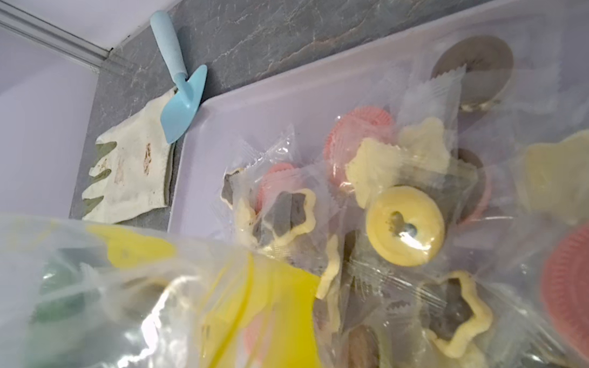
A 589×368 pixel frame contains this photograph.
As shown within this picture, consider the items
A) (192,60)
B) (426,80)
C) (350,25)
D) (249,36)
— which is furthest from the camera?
(192,60)

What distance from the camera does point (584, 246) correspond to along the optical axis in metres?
0.128

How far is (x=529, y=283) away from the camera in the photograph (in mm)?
149

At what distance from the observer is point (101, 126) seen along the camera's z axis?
0.570m

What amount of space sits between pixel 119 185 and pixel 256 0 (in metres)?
0.267

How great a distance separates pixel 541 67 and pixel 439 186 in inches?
2.27

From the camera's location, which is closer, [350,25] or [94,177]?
[350,25]

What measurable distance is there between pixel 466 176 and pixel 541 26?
0.065m

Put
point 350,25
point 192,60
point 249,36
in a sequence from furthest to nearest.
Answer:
point 192,60 > point 249,36 > point 350,25

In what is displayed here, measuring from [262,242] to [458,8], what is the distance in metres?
0.149

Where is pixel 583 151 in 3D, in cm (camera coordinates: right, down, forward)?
(9.9, -1.0, 15.1)

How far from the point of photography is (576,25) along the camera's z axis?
16.4cm

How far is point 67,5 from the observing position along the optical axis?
537mm

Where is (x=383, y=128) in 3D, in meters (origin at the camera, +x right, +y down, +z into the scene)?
(0.043, -0.026, 0.199)

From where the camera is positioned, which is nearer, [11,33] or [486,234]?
[486,234]

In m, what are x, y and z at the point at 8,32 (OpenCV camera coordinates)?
(-0.513, -0.255, 0.576)

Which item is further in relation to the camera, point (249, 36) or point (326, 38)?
point (249, 36)

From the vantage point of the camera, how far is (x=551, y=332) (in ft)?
0.463

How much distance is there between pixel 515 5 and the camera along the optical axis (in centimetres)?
18.3

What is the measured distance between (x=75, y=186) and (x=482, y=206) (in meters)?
0.697

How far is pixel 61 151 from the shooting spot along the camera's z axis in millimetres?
631

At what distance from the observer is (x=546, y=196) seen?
6.05 inches

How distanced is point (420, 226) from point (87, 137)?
2.105 feet
